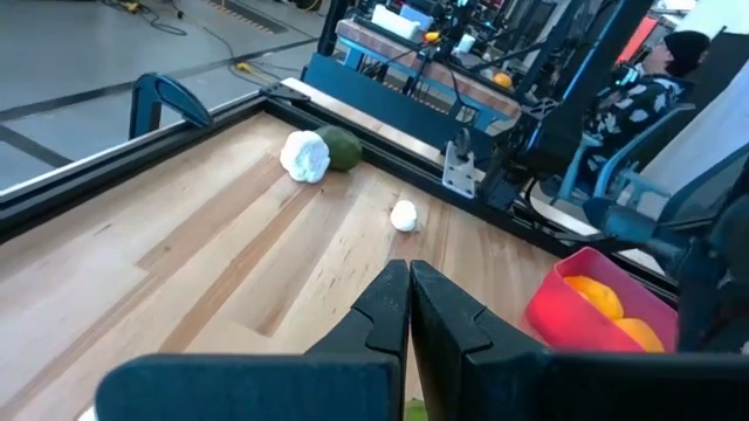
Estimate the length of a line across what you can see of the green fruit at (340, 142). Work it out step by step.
Physical size ≈ 5.6 cm
Opposite edges: (334, 127), (351, 168)
Apparent size = sqrt((351 - 334)^2 + (168 - 127)^2) = 44 px
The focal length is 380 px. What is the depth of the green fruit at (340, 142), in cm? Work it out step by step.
Depth = focal length * physical size / apparent size = 380 * 5.6 / 44 = 48.4 cm
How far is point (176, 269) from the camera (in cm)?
28.4
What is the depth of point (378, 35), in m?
1.500
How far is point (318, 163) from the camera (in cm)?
43.6
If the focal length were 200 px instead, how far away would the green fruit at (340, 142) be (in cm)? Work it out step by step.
Depth = focal length * physical size / apparent size = 200 * 5.6 / 44 = 25.5 cm
